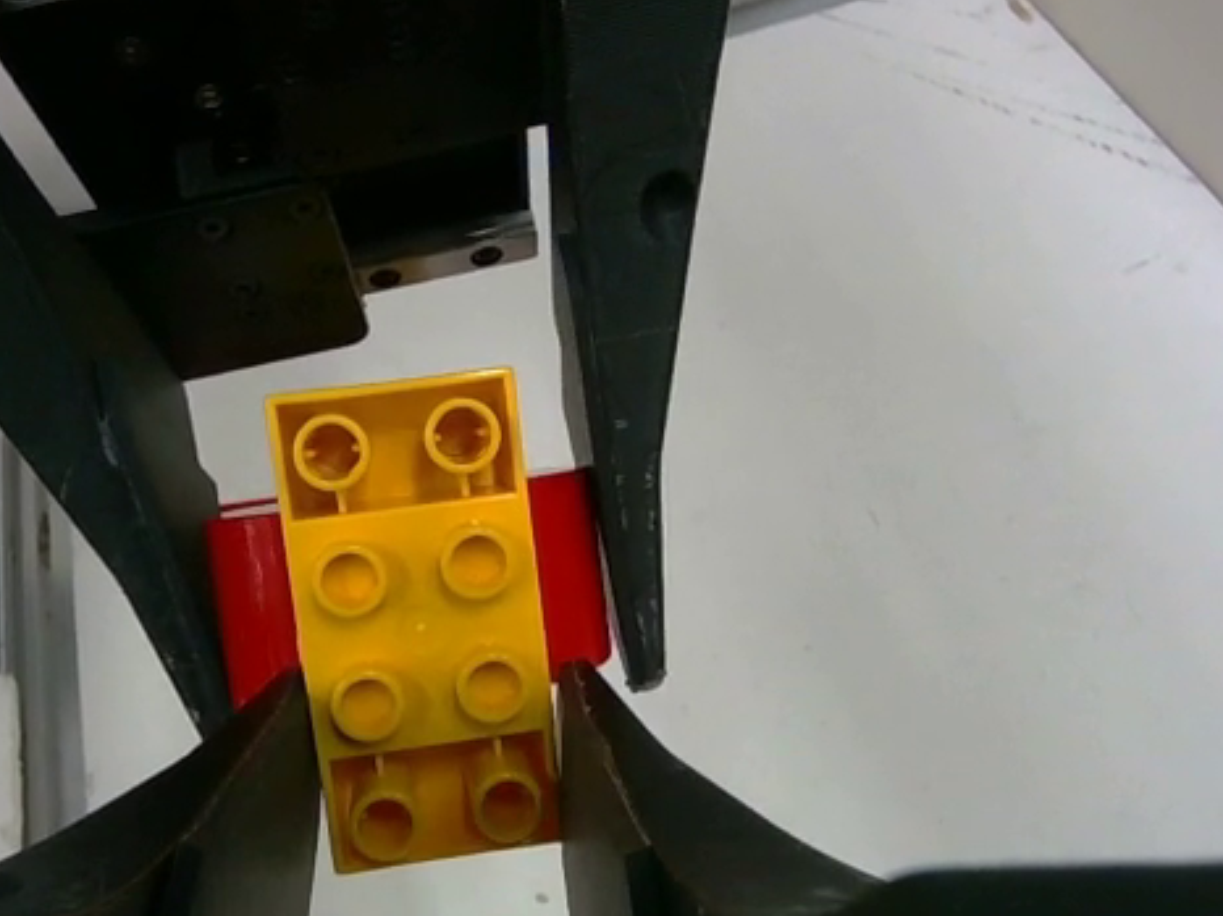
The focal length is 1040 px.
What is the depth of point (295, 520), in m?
0.134
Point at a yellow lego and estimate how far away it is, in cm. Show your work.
Pixel: (402, 478)
Edge pixels: (389, 384), (448, 853)
Span in the image = √((448 - 389)² + (853 - 384)²) = 473 px
True span ≈ 6.3 cm
Depth = focal length · true span / span in the image = 1040 · 6.3 / 473 = 13.9 cm
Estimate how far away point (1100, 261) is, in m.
0.584
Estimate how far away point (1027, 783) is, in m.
0.452
